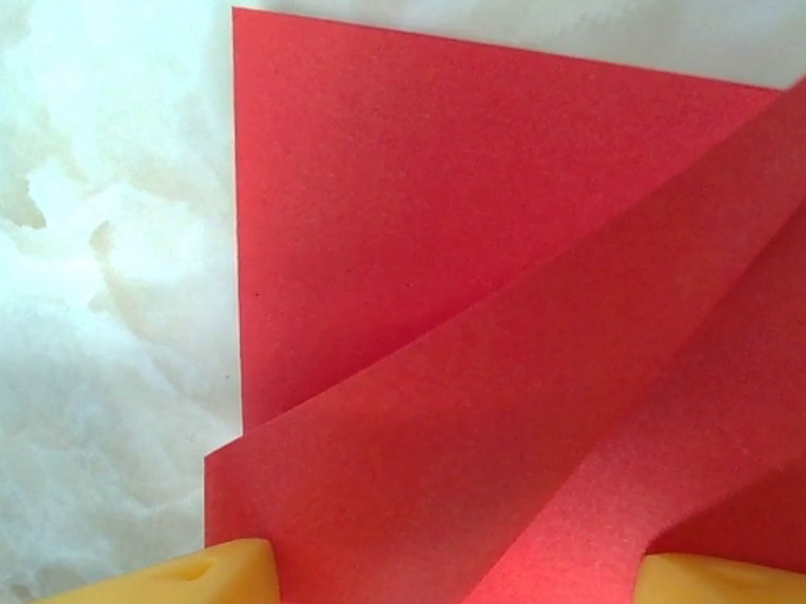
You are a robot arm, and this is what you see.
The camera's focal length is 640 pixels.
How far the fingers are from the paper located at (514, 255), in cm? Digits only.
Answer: 5
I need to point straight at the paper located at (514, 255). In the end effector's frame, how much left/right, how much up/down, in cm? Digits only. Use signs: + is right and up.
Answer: (1, 4)
